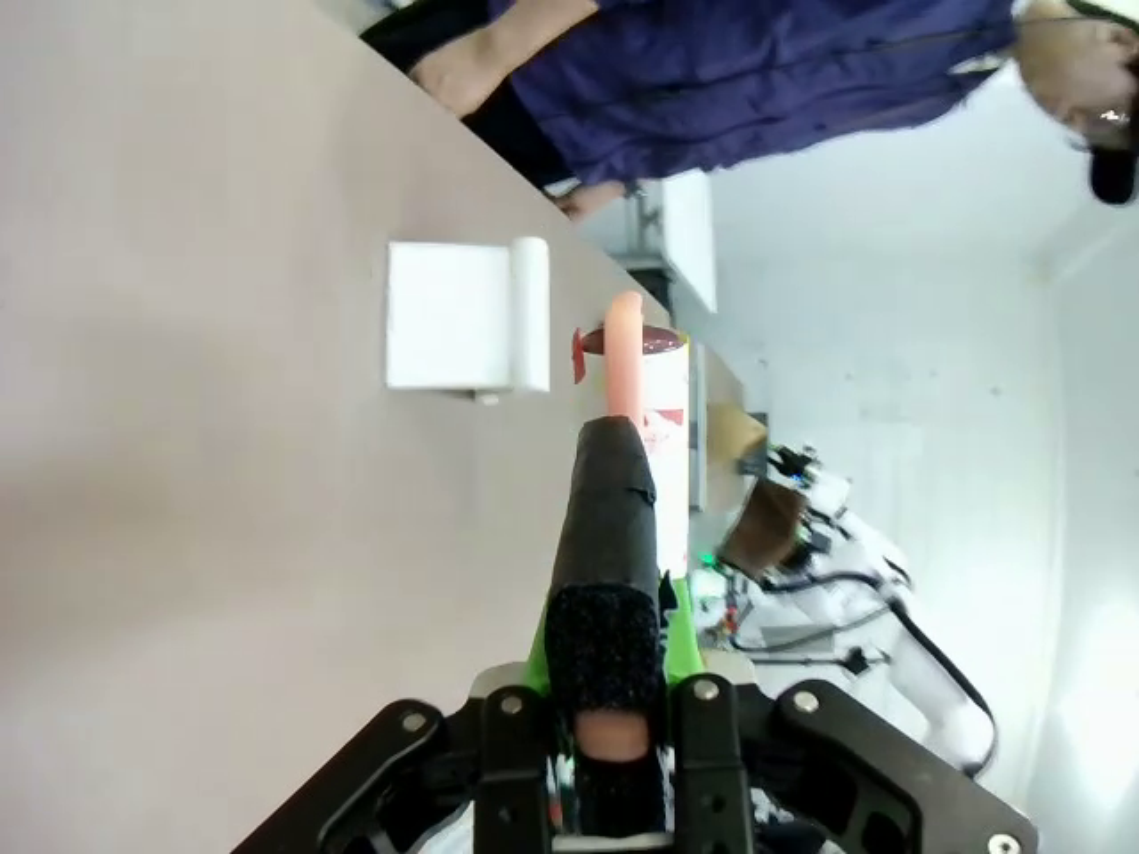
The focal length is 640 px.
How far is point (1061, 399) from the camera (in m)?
3.116
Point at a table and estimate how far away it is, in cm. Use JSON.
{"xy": [180, 356], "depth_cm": 26.7}
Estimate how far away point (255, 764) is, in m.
0.297
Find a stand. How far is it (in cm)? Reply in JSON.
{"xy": [467, 319], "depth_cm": 43.8}
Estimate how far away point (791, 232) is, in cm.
368.1
